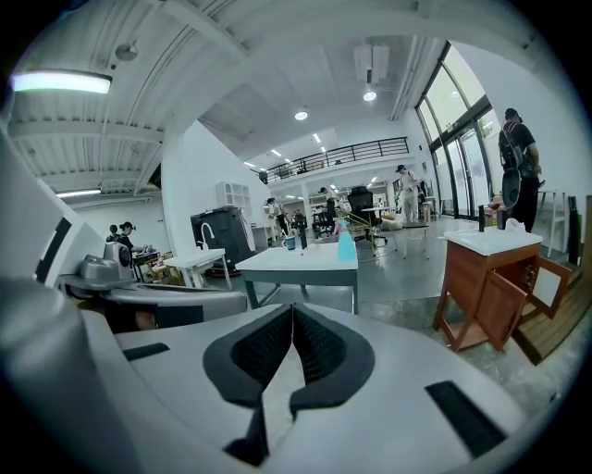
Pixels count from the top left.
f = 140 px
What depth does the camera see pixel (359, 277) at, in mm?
Around 1358 mm.
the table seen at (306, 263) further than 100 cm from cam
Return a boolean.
false
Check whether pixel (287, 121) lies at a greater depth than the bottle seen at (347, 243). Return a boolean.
true
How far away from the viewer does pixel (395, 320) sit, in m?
Looks like 0.693 m.
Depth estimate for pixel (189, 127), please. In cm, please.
Maybe 144.2 cm.
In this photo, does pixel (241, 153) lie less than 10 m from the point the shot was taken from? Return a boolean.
true
